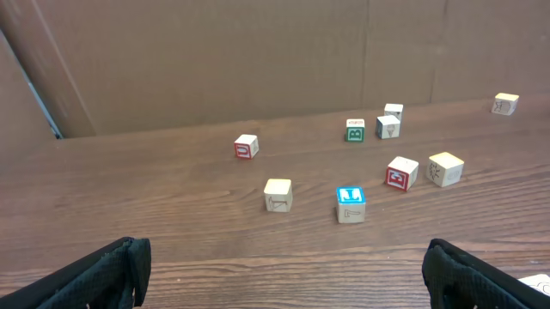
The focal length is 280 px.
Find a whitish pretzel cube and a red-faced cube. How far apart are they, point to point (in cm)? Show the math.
Whitish pretzel cube: pixel (445, 166), depth: about 35.0 cm
Red-faced cube: pixel (401, 172), depth: about 35.1 cm
Difference across the image: about 5.6 cm
Depth difference = 35.1 - 35.0 = 0.1 cm
Total distance = sqrt(difference across the image^2 + depth difference^2) = sqrt(5.6^2 + 0.1^2) = 5.6 cm
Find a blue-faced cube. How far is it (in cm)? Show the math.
Position in the image: (352, 202)
Edge pixels: (351, 186), (351, 222)
Apparent size = 222 - 186 = 36 px
Physical size: about 4.2 cm
Distance = focal length * physical size / apparent size = 280 * 4.2 / 36 = 32.7 cm
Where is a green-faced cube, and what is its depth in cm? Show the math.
Position in the image: (356, 124)
Edge pixels: (354, 142), (356, 119)
Apparent size = sqrt((356 - 354)^2 + (142 - 119)^2) = 23 px
Physical size: about 3.8 cm
Distance = focal length * physical size / apparent size = 280 * 3.8 / 23 = 46.3 cm
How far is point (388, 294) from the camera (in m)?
0.246
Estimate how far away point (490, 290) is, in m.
0.064
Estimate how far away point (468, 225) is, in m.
0.303
